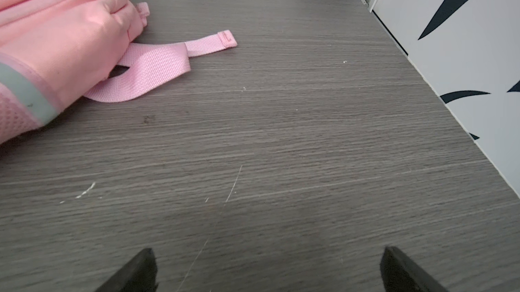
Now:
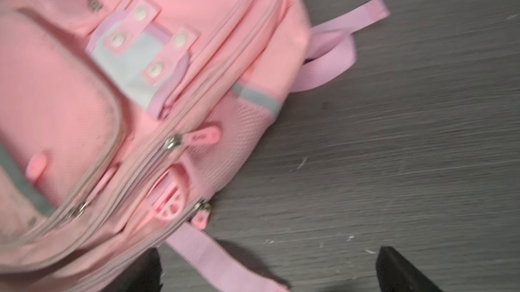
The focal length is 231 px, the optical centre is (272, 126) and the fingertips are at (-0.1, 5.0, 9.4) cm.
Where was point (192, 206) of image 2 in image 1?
out of view
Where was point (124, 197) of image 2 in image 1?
out of view
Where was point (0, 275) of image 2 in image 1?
out of view
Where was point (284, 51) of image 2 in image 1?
[68, 26]
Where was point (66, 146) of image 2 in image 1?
out of view
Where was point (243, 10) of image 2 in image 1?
out of view
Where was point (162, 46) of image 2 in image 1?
out of view
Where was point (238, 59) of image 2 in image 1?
out of view
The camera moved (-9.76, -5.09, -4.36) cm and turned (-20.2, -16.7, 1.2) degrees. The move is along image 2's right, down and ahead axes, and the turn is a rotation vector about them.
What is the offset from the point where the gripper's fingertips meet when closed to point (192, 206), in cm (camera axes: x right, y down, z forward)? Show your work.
Match in image 1: out of view, so can't triangulate
Estimated depth ≈ 18.7 cm
Right of the camera ≈ -6.5 cm
Down from the camera ≈ 6.0 cm
Offset = (right, down, depth) - fingertips = (-6.5, 6.0, 18.7) - (-0.1, 5.0, 9.4) = (-6.4, 1.0, 9.3) cm
Between the fingers? no
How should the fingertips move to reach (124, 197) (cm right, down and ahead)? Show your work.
Match in image 1: out of view, so can't triangulate
Estimated depth ≈ 18.2 cm
Right of the camera ≈ -11.7 cm
Down from the camera ≈ 5.2 cm
Offset = (right, down, depth) - fingertips = (-11.7, 5.2, 18.2) - (-0.1, 5.0, 9.4) = (-11.6, 0.2, 8.8) cm
Between the fingers? no
